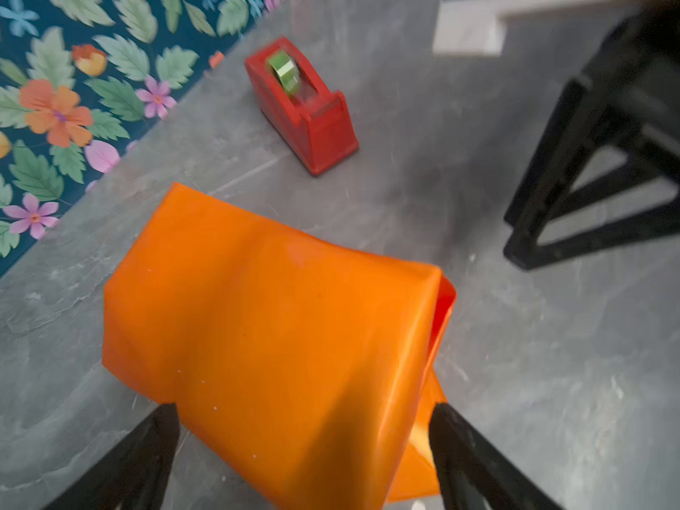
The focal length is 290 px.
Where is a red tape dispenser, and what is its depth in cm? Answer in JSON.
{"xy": [307, 112], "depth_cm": 28.0}
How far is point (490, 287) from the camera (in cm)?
23.5
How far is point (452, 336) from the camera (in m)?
0.23
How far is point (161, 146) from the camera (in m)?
0.43
